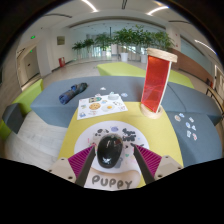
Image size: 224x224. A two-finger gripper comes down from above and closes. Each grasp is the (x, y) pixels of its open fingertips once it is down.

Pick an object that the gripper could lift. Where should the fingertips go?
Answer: [[95, 147], [125, 154]]

